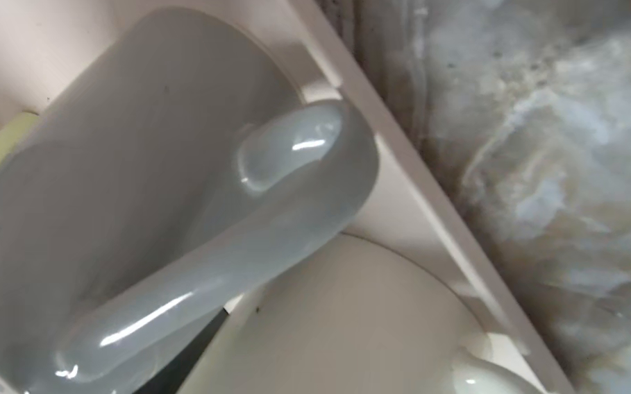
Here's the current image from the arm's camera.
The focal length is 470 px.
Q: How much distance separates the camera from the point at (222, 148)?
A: I'd say 115 millimetres.
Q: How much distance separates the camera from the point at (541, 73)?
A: I'd say 110 millimetres.
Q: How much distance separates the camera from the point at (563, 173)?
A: I'd say 124 millimetres.
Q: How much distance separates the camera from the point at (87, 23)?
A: I'd say 160 millimetres.
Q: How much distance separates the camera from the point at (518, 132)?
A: I'd say 121 millimetres.
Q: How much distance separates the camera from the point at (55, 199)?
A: I'd say 97 millimetres.
